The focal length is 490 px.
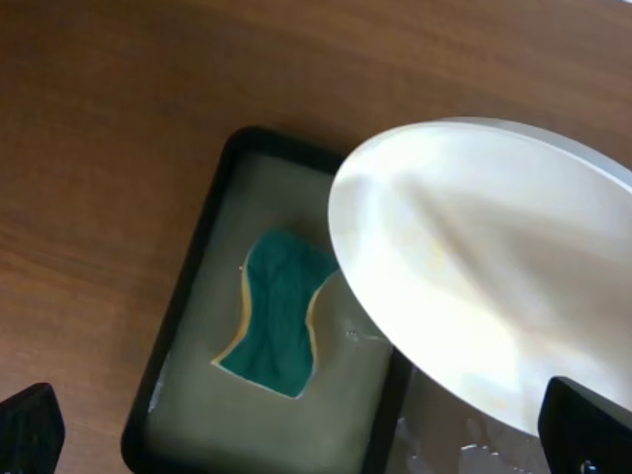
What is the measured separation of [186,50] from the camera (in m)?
0.43

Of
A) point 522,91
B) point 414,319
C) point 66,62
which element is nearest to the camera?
point 414,319

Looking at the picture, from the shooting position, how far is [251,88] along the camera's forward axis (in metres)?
0.43

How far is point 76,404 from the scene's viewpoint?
14.31 inches

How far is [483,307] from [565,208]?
81 mm

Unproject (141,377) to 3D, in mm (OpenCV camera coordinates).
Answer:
(-136, 109, 372)

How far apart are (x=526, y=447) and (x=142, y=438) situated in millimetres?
308

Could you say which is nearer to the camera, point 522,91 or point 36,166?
point 36,166

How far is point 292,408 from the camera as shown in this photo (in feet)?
1.25

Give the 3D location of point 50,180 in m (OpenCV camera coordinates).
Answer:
(-0.220, -0.047, 0.394)

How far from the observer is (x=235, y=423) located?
1.224 feet

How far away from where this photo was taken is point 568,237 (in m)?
0.19

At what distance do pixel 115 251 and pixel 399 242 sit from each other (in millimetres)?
246

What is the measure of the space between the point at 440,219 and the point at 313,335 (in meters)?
0.17

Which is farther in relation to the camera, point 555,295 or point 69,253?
point 69,253

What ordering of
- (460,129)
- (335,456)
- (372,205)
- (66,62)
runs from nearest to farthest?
1. (460,129)
2. (372,205)
3. (335,456)
4. (66,62)

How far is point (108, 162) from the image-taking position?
40.3 cm

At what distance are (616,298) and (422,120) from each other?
0.28 m

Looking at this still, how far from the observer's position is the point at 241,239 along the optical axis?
401mm

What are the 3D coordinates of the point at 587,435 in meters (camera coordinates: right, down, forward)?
(0.045, 0.033, 0.082)

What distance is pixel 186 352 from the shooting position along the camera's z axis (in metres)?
0.38

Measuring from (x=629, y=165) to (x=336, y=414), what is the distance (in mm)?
365

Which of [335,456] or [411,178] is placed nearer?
[411,178]
